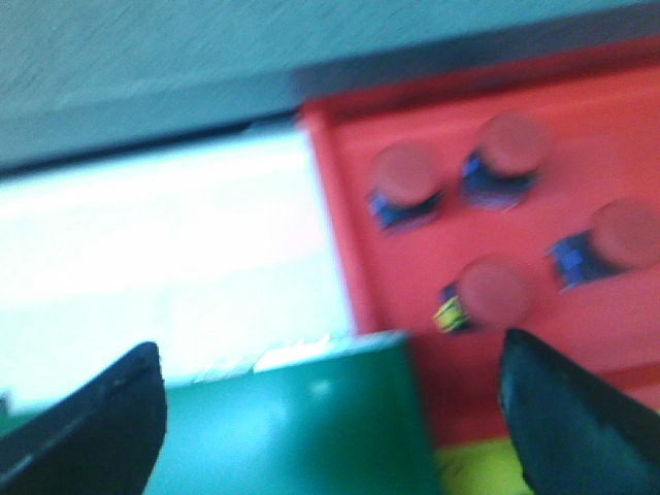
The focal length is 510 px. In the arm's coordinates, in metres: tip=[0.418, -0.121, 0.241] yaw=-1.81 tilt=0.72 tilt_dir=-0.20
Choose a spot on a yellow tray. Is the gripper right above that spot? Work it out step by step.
Yellow tray: pixel (480, 468)
Spot straight below the gripper: (349, 403)
Error right in the picture ≈ 0.075 m
Error up in the picture ≈ -0.035 m
Picture right, in the arm's axes = (cos(yaw), sin(yaw)) = (cos(-1.81), sin(-1.81)) = (-0.237, -0.972)
Picture up, in the arm's axes = (-sin(yaw), cos(yaw)) = (0.972, -0.237)
Move = error right × picture right + error up × picture up = 0.075 × (-0.237, -0.972) + (-0.035) × (0.972, -0.237) = (-0.052, -0.065) m
New position = tip + move = (0.418, -0.121) + (-0.052, -0.065) = (0.366, -0.186) m
Distance to move = √((-0.052)² + (-0.065)²) = 0.083 m
Lined up (within 0.02 m)? 0.083 ≥ 0.02, so no
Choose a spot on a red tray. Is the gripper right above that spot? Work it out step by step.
Red tray: pixel (578, 197)
Spot straight below the gripper: (349, 403)
Error right in the picture ≈ 0.158 m
Error up in the picture ≈ 0.132 m
Picture right, in the arm's axes = (cos(yaw), sin(yaw)) = (cos(-1.81), sin(-1.81)) = (-0.237, -0.972)
Picture up, in the arm's axes = (-sin(yaw), cos(yaw)) = (0.972, -0.237)
Move = error right × picture right + error up × picture up = 0.158 × (-0.237, -0.972) + 0.132 × (0.972, -0.237) = (0.091, -0.185) m
New position = tip + move = (0.418, -0.121) + (0.091, -0.185) = (0.509, -0.306) m
Distance to move = √(0.091² + (-0.185)²) = 0.206 m
Lined up (within 0.02 m)? 0.206 ≥ 0.02, so no
